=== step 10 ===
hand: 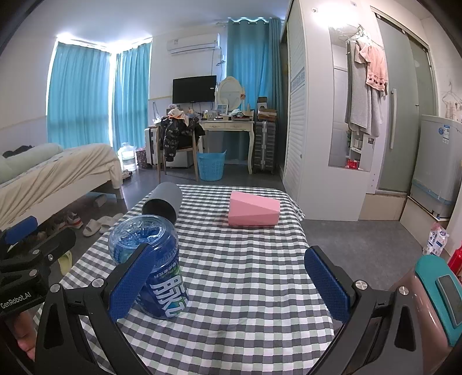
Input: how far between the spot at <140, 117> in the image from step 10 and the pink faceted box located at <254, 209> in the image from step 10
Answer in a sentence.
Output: A straight line from the spot at <140, 117> in the image from step 10 to the pink faceted box located at <254, 209> in the image from step 10 would be 3.47 metres long.
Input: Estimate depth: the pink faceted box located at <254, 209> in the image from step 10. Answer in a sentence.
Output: From where the picture was taken, the pink faceted box located at <254, 209> in the image from step 10 is about 0.33 metres away.
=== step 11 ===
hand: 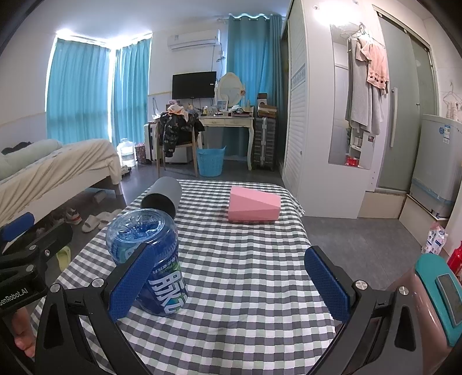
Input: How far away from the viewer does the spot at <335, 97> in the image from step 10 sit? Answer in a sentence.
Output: The spot at <335, 97> in the image from step 10 appears at a camera distance of 0.99 metres.
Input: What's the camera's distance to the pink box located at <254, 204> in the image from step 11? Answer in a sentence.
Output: Relative to the camera, the pink box located at <254, 204> in the image from step 11 sits at a depth of 0.33 metres.
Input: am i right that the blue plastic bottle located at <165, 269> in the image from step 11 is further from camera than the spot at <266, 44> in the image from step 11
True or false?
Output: false
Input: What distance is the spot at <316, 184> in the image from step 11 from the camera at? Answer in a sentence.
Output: Looking through the camera, the spot at <316, 184> in the image from step 11 is about 1.22 metres away.
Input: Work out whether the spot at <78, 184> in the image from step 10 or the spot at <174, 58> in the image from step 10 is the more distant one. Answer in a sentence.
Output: Out of the spot at <78, 184> in the image from step 10 and the spot at <174, 58> in the image from step 10, the one further from the camera is the spot at <174, 58> in the image from step 10.
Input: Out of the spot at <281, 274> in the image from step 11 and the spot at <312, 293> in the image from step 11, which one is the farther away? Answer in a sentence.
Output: Between the spot at <281, 274> in the image from step 11 and the spot at <312, 293> in the image from step 11, the more distant from the lens is the spot at <281, 274> in the image from step 11.
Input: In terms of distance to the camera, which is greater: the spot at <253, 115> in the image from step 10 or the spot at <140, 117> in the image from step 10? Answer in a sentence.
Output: Depth comparison of the spot at <253, 115> in the image from step 10 and the spot at <140, 117> in the image from step 10: the farther is the spot at <140, 117> in the image from step 10.
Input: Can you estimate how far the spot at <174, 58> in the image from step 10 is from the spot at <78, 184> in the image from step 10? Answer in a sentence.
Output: The actual distance between the spot at <78, 184> in the image from step 10 and the spot at <174, 58> in the image from step 10 is close to 2.60 metres.
